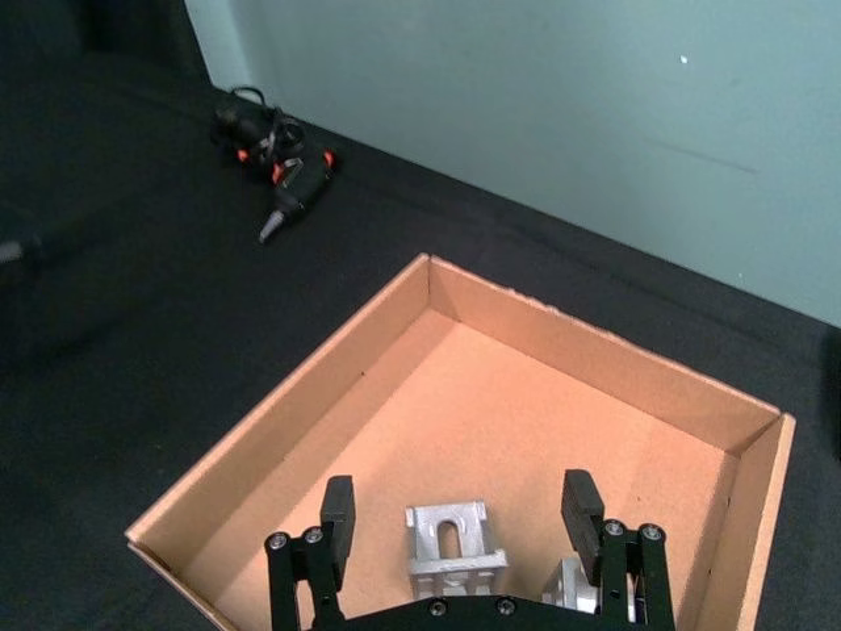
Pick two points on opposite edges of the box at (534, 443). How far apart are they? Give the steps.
Physical span: about 24.4 cm
Opposite edges: (220, 443), (790, 443)
Span in pixels = 790 - 220 = 570 px
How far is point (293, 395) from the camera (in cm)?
24.1
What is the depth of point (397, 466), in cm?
25.2
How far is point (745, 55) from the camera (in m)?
0.49
